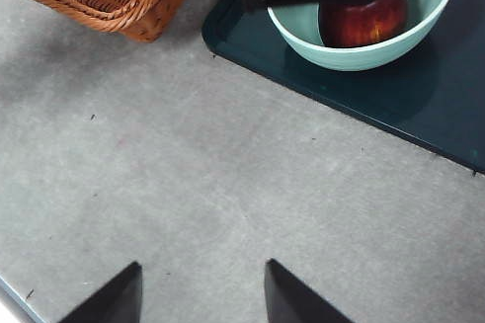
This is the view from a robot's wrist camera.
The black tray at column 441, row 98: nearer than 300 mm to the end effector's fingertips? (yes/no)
Yes.

